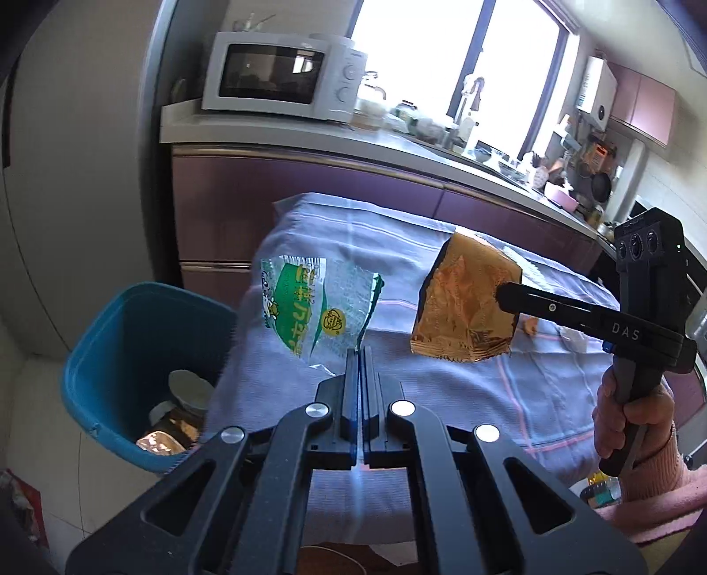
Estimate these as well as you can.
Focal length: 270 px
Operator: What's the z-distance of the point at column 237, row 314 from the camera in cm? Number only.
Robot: 25.0
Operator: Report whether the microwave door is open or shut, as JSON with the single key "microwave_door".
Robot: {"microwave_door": "shut"}
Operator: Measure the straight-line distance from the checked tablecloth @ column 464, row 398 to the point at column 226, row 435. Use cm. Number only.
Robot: 19.9
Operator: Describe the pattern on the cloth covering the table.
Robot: The cloth is bluish-grey with a pattern of crossing stripes.
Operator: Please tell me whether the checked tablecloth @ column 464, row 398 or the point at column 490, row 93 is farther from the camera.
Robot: point at column 490, row 93
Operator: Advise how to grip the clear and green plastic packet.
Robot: Pinch it gently by an edge.
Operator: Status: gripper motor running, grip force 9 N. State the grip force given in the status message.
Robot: The grip force is 9 N.
